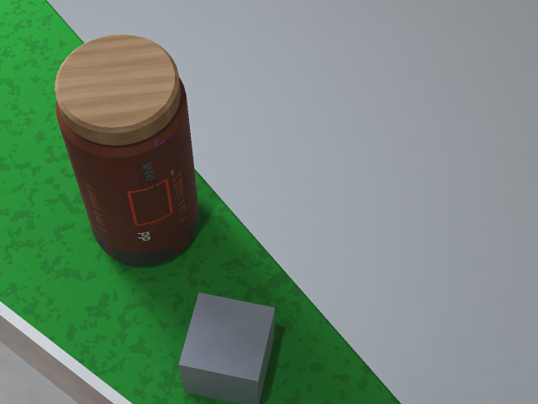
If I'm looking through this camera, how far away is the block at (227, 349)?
around 526 millimetres
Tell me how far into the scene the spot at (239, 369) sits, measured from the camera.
around 521 millimetres
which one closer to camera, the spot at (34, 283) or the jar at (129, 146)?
the jar at (129, 146)
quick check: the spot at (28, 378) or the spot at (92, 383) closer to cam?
the spot at (92, 383)
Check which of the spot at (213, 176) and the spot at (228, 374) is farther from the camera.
the spot at (213, 176)
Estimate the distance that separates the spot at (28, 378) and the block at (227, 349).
around 125 millimetres
